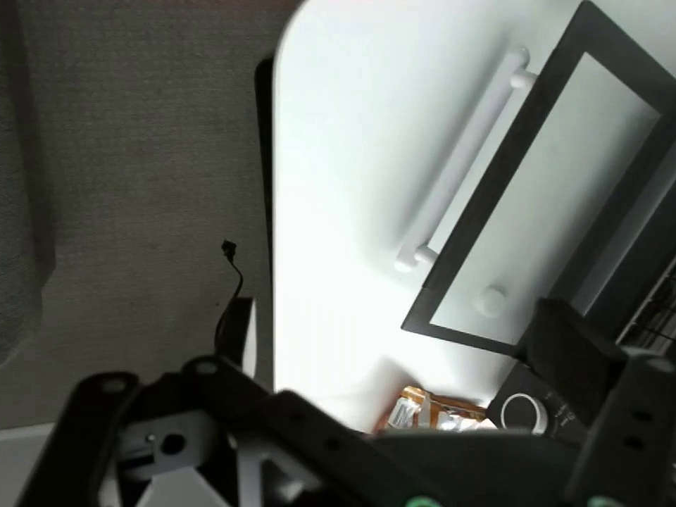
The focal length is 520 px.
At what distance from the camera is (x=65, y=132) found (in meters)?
1.041

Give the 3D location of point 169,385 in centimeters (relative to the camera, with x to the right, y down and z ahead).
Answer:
(-3.8, 3.0, 11.3)

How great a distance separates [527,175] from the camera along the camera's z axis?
0.430 metres

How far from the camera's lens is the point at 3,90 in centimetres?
66.2

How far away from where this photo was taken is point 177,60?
1.052m

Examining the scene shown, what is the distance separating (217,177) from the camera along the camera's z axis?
3.827 feet

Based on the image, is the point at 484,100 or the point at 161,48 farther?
the point at 161,48

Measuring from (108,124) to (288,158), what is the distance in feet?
2.641

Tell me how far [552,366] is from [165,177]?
1099 mm

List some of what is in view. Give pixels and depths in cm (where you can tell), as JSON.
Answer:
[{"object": "orange packet", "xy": [437, 410], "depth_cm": 54.2}, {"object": "bench", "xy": [336, 177], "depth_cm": 43.5}, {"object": "microwave door", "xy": [548, 205], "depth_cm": 48.4}, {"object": "ring-marked knob", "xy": [523, 415]}]

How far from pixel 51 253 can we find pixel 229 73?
1.787ft

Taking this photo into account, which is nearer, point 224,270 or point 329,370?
point 329,370

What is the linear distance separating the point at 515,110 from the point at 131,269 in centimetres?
101.0

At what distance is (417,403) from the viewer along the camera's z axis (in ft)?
1.716

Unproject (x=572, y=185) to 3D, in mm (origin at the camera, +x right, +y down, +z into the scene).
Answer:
(208, -61, 480)

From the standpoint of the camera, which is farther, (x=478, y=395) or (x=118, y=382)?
(x=478, y=395)

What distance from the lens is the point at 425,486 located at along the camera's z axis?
7.4cm

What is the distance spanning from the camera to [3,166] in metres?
0.677
